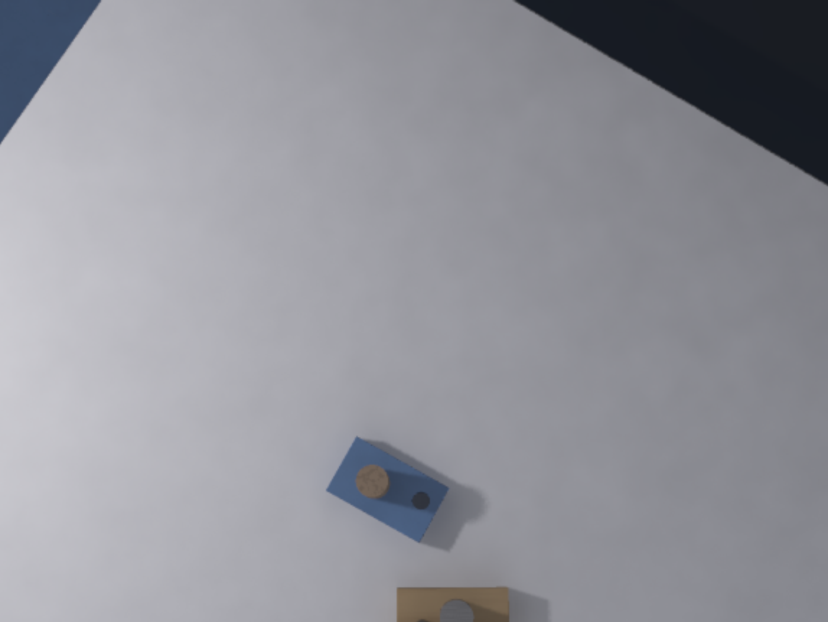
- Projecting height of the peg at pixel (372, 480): 3.7 cm
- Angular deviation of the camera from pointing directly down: 10 deg
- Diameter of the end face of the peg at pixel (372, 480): 2.4 cm
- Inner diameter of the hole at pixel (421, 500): 1.4 cm
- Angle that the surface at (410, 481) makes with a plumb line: 90 deg
